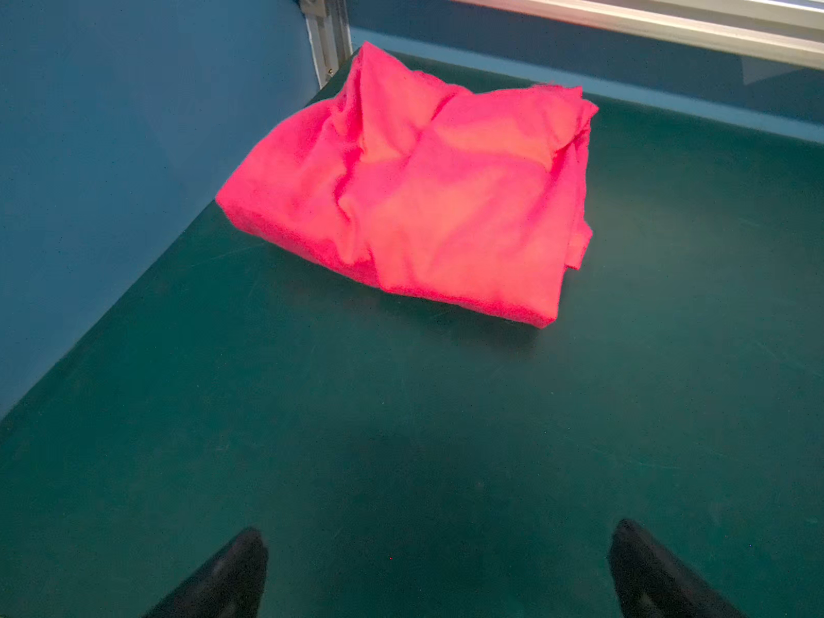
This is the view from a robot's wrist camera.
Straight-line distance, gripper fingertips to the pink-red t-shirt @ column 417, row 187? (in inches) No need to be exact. Close to 7 inches.
